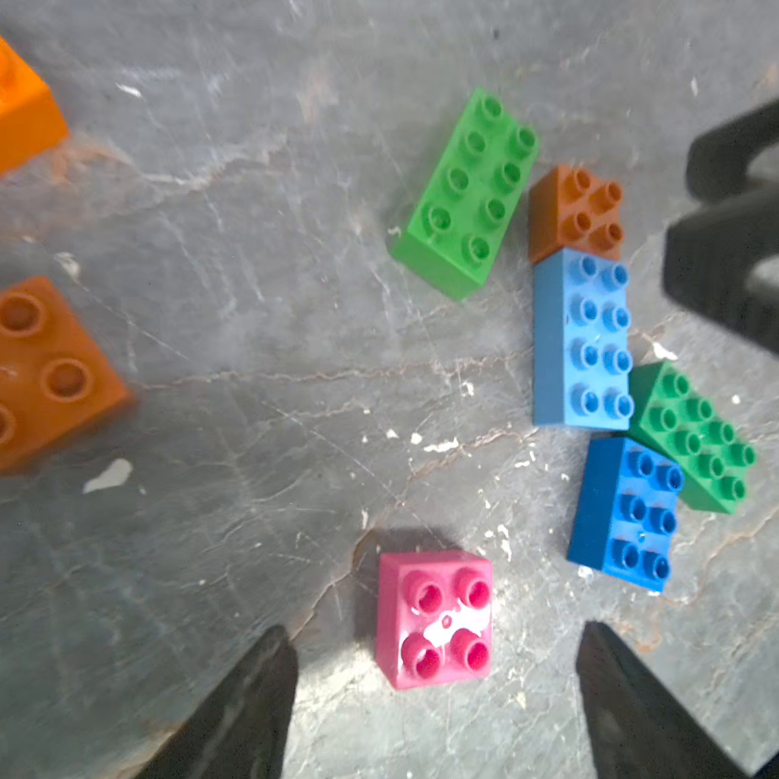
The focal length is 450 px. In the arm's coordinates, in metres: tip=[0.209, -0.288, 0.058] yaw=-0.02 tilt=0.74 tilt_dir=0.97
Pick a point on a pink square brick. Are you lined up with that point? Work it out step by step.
Pink square brick: pixel (436, 587)
Going straight down, the gripper lands at: (357, 573)
Gap right in the picture: about 0.017 m
Gap up in the picture: about 0.000 m
Picture right, in the arm's axes = (cos(yaw), sin(yaw)) = (cos(-0.02), sin(-0.02)) = (1.000, -0.020)
Picture up, in the arm's axes = (-sin(yaw), cos(yaw)) = (0.020, 1.000)
Move = gap right * picture right + gap up * picture up = 0.017 * (1.000, -0.020) + 0.000 * (0.020, 1.000) = (0.017, 0.000) m
Target = tip + move = (0.209, -0.288) + (0.017, 0.000) = (0.226, -0.288) m
Distance to move = sqrt(0.017^2 + 0.000^2) = 0.017 m
Lined up (within 0.02 m)? 0.017 < 0.02, so yes
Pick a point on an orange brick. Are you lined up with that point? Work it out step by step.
Orange brick: pixel (5, 370)
Going straight down, the gripper lands at: (357, 573)
Gap right in the picture: about -0.085 m
Gap up in the picture: about 0.054 m
Picture right, in the arm's axes = (cos(yaw), sin(yaw)) = (cos(-0.02), sin(-0.02)) = (1.000, -0.020)
Picture up, in the arm's axes = (-sin(yaw), cos(yaw)) = (0.020, 1.000)
Move = gap right * picture right + gap up * picture up = -0.085 * (1.000, -0.020) + 0.054 * (0.020, 1.000) = (-0.084, 0.056) m
Target = tip + move = (0.209, -0.288) + (-0.084, 0.056) = (0.125, -0.232) m
Distance to move = sqrt((-0.084)^2 + 0.056^2) = 0.101 m
Lined up (within 0.02 m)? 0.101 >= 0.02, so no
